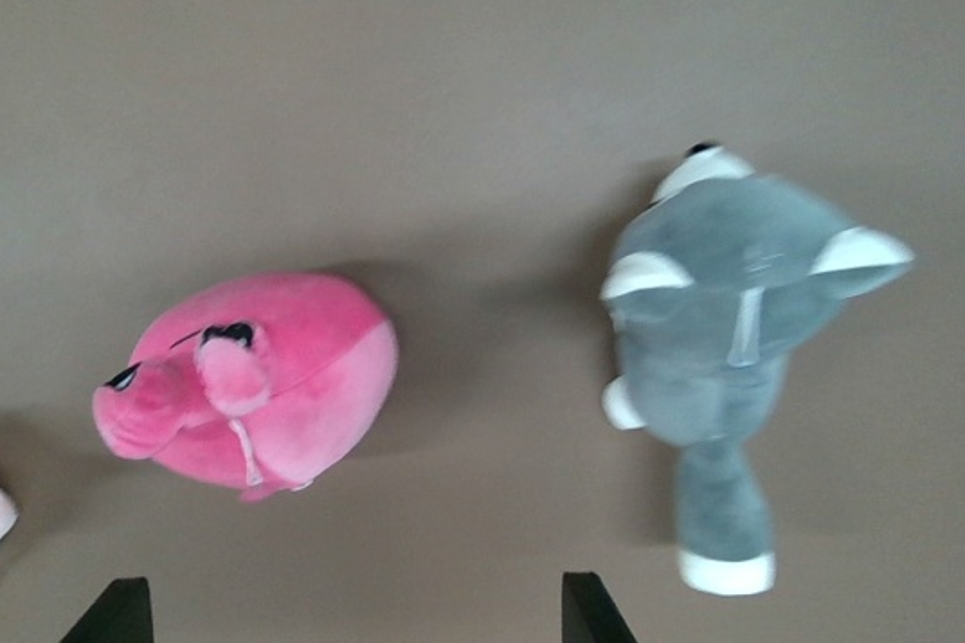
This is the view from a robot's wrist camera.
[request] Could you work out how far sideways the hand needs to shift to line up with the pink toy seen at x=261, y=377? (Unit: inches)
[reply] 2.5 inches left.
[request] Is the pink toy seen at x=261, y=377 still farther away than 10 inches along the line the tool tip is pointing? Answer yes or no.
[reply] No.
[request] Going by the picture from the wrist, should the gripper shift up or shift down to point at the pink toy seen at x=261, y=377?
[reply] Up.
